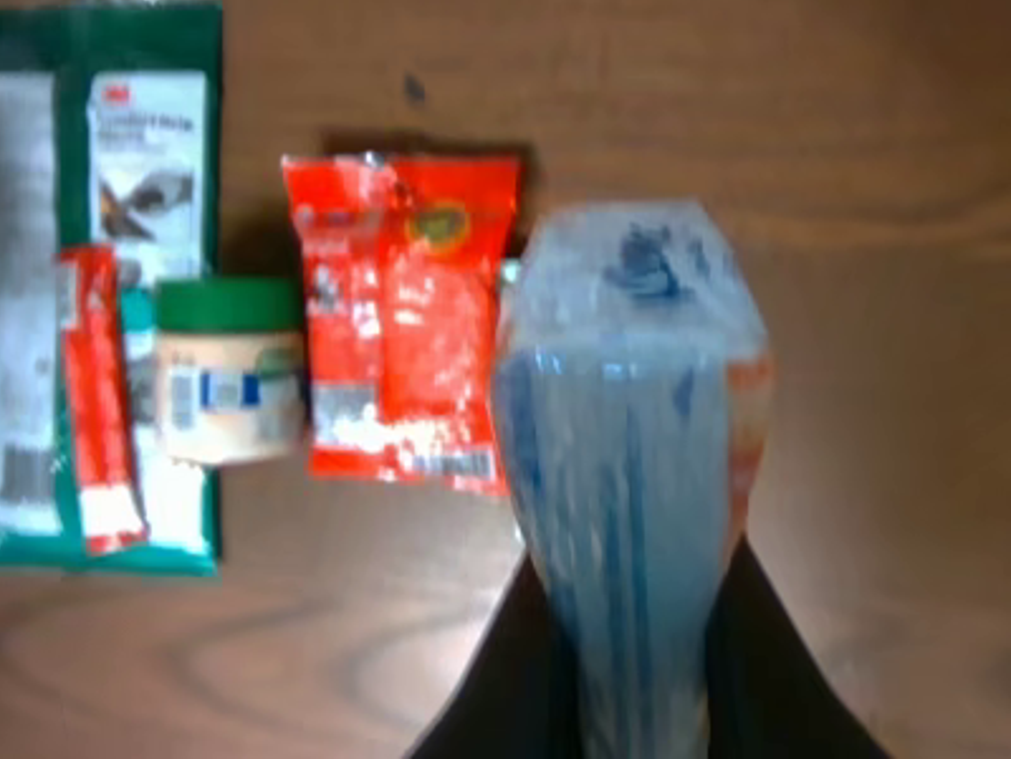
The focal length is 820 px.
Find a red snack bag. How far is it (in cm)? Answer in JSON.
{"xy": [89, 332], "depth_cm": 41.2}
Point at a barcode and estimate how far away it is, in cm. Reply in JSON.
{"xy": [29, 464], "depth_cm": 42.8}
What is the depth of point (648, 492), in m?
0.07
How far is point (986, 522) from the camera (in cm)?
38.0
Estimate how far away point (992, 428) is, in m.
0.38
